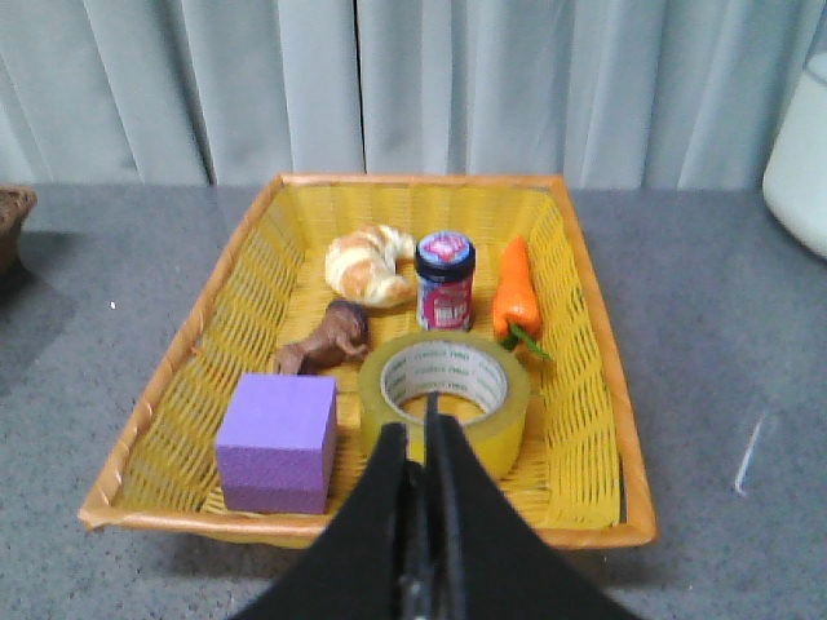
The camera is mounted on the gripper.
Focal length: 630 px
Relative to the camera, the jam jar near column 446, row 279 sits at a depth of 48.5 cm.
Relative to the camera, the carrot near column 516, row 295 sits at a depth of 50.7 cm.
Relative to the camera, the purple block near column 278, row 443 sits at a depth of 35.5 cm.
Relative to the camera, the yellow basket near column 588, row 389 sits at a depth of 41.7 cm.
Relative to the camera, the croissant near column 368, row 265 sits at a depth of 53.7 cm.
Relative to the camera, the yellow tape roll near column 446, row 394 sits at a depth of 47.0 cm.
